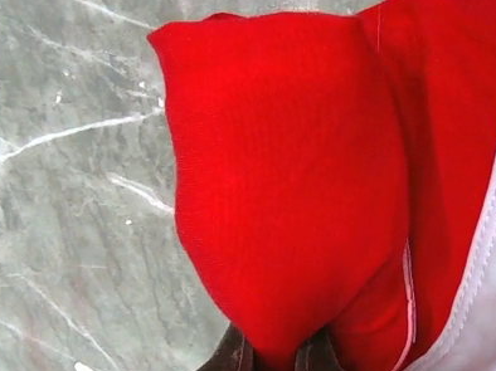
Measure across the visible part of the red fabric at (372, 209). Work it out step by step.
Actual size ≈ 7.5 cm
Edge pixels: (343, 17), (395, 361)
Size in the image = sqrt((395 - 343)^2 + (361 - 17)^2) = 348 px
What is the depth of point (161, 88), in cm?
16.1
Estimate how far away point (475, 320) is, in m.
0.121
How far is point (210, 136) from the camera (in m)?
0.106
